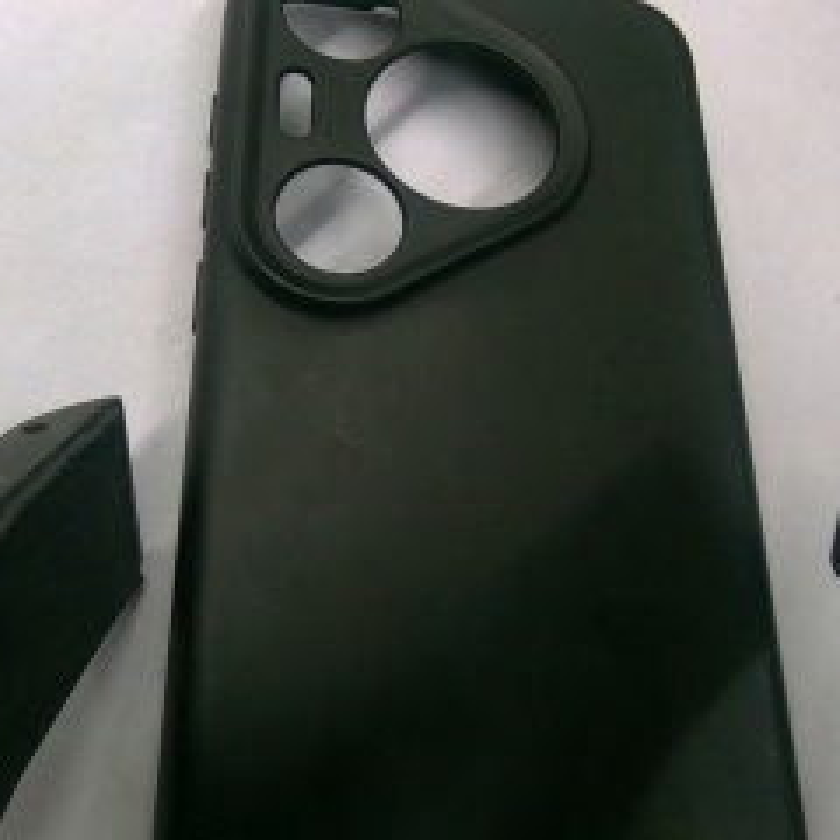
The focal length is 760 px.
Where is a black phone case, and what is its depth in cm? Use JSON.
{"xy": [474, 663], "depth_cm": 9.0}
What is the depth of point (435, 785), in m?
0.086
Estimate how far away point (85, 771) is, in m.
0.090
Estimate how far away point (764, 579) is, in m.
0.101
